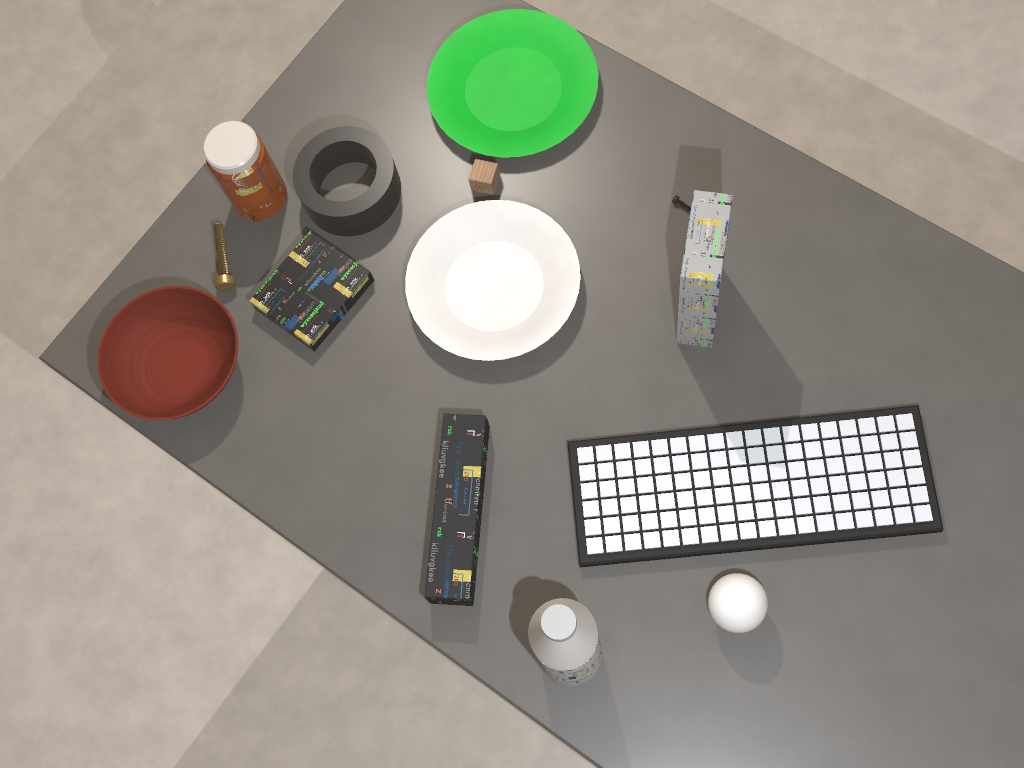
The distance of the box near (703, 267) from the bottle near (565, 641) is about 0.37 m.
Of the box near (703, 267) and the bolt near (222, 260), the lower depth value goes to the box.
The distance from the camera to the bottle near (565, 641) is 1.11 m.
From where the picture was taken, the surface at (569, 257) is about 1.39 m away.
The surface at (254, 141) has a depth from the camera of 1.36 m.
